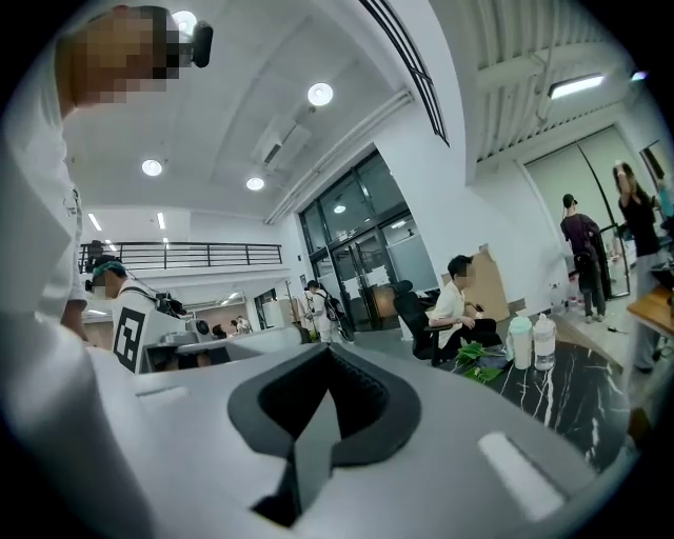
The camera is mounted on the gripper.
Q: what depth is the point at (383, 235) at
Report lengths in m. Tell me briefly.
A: 3.76 m, roughly.
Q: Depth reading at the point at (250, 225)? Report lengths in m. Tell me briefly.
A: About 5.60 m.
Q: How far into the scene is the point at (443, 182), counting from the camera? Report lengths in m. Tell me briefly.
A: I'd say 2.48 m.
